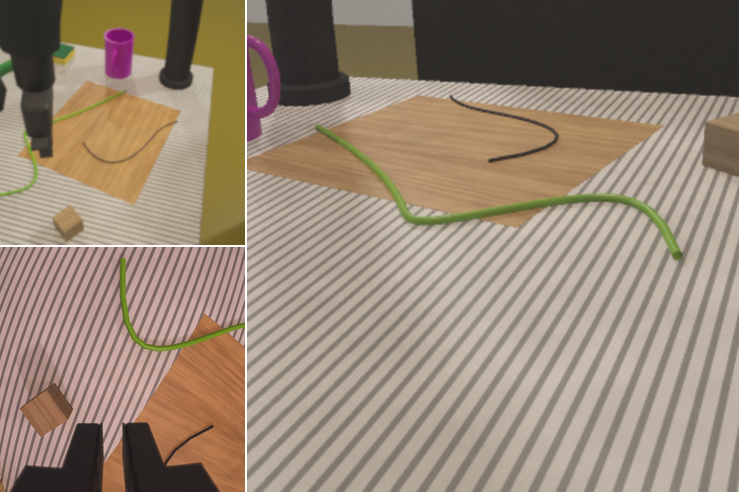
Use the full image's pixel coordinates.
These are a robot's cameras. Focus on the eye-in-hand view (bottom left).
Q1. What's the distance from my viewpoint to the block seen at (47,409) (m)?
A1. 0.200 meters

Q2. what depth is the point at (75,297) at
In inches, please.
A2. 8.7 inches

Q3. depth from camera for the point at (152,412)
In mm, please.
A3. 244 millimeters

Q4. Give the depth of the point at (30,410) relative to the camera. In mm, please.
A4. 199 millimeters

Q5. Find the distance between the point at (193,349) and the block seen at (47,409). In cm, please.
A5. 16.6 centimeters

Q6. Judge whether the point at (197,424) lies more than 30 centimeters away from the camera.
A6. nope

